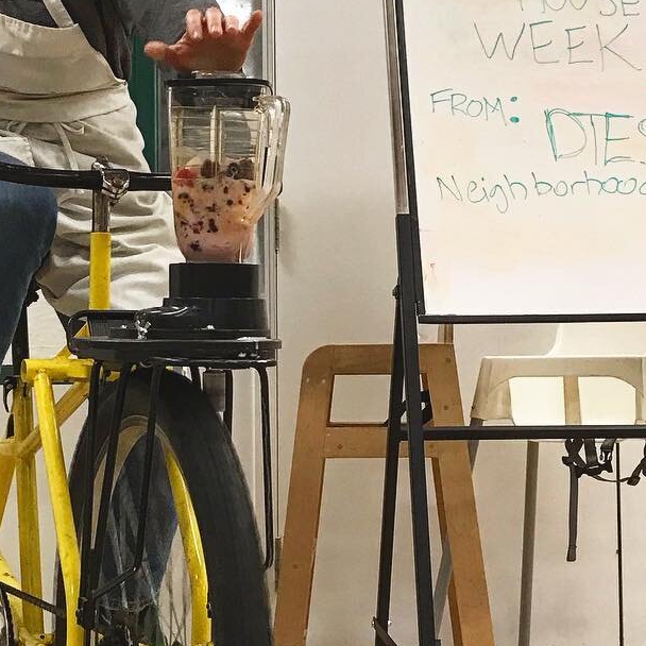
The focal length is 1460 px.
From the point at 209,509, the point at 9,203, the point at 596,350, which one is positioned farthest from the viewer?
the point at 596,350

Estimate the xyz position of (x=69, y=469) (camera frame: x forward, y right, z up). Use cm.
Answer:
(170, -30, -17)

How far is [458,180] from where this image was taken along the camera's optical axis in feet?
7.40

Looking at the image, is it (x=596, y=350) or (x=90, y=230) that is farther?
(x=596, y=350)

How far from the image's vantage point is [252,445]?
9.45 feet

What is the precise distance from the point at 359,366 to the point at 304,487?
236 mm

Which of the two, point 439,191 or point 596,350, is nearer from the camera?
point 439,191

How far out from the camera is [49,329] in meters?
2.84

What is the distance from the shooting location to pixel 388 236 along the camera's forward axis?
9.66 ft

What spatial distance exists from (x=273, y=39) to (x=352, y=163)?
0.29m

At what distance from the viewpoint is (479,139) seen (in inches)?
89.8

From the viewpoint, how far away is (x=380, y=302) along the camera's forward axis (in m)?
2.95

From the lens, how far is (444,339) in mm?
2678

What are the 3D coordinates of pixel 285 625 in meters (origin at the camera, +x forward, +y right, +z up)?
(2.53, -0.07, -0.52)

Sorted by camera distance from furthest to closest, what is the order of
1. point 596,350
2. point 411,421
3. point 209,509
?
point 596,350, point 411,421, point 209,509

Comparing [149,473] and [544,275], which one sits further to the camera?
[544,275]

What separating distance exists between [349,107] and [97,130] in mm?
991

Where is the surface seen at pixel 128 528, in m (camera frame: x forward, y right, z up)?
(1.49, -0.20, -0.21)

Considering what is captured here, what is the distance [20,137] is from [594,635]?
161 cm

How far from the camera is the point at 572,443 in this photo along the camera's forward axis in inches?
103

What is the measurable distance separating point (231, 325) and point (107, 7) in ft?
2.44

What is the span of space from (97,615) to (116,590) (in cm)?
3

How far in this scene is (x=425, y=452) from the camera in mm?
2437
